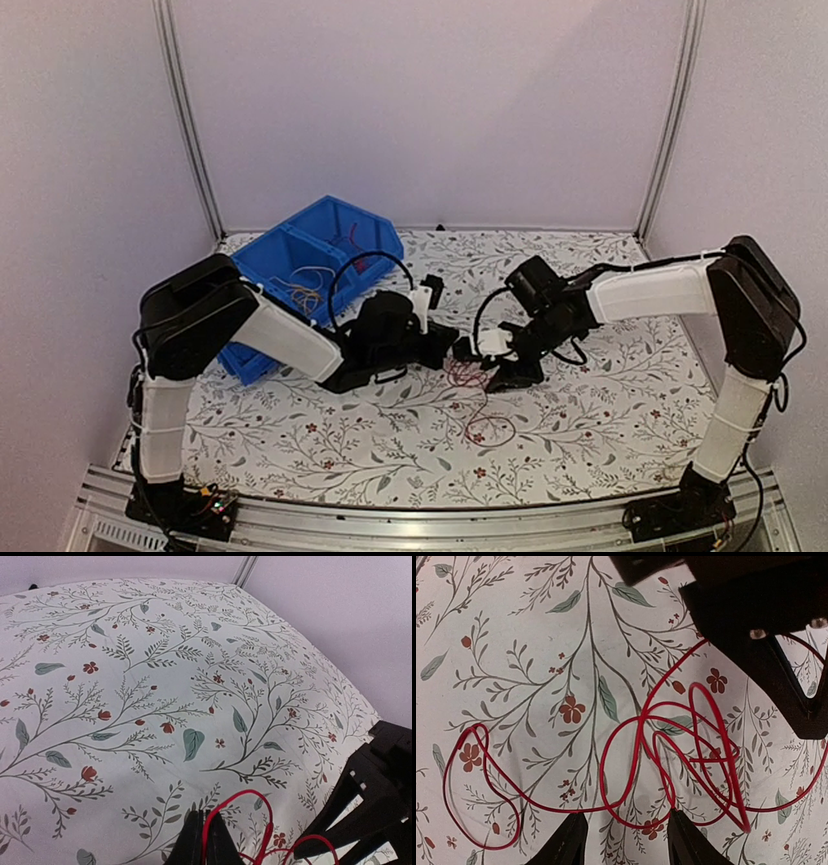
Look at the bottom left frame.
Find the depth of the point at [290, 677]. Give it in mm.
327 mm
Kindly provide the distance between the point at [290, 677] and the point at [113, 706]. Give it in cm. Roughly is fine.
27 cm
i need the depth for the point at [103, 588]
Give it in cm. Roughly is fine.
31 cm
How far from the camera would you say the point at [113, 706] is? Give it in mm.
180 mm
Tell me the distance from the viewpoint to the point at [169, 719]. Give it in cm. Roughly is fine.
19 cm
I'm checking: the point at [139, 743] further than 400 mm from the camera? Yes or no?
no
